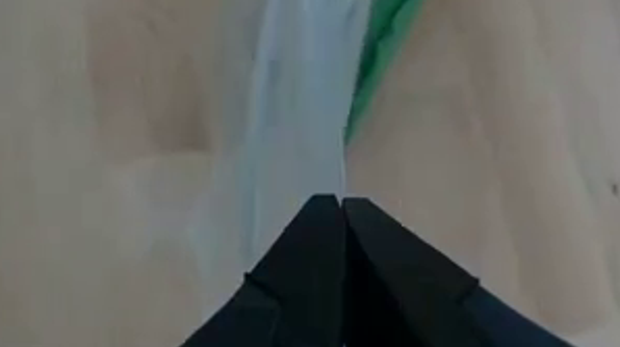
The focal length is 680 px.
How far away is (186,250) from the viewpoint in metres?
0.28

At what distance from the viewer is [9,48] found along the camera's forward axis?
274 mm

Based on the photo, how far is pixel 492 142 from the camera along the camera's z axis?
0.32 m

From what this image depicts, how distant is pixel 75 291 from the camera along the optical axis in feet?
0.87

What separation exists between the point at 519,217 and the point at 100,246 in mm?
184

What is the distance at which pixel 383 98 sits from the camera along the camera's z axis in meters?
0.31

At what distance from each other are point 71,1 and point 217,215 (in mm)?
113

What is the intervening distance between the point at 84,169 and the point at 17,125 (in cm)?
3.3

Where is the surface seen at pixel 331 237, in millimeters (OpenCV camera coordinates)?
(3, 8, 88)

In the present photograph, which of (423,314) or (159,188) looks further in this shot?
(159,188)

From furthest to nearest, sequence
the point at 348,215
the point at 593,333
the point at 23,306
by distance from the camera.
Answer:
1. the point at 593,333
2. the point at 23,306
3. the point at 348,215

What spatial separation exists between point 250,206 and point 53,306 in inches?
3.43

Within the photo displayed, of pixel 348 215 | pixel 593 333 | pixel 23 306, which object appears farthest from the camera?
pixel 593 333

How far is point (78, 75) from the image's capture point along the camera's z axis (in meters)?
0.28

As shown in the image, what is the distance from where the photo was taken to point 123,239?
27.3 centimetres

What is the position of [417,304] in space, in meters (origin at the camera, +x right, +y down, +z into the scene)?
(0.011, 0.013, 0.072)

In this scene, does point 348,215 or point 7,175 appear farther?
point 7,175

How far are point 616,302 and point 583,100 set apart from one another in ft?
0.31

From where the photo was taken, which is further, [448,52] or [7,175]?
[448,52]

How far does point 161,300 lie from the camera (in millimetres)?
273

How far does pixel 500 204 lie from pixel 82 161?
18.5 centimetres

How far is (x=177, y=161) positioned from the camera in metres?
0.28

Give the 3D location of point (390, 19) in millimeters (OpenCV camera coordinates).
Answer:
(36, -71, 307)
